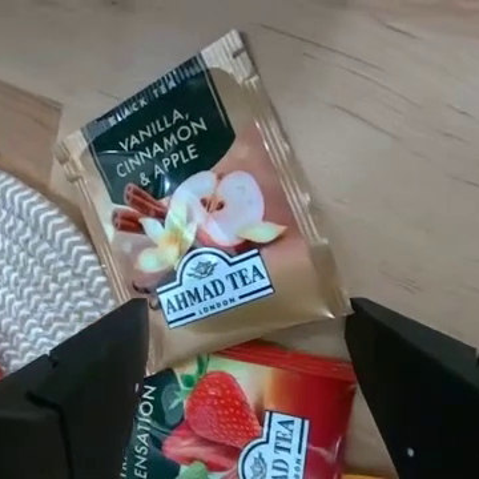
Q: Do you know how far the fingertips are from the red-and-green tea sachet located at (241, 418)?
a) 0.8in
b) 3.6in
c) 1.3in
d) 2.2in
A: c) 1.3in
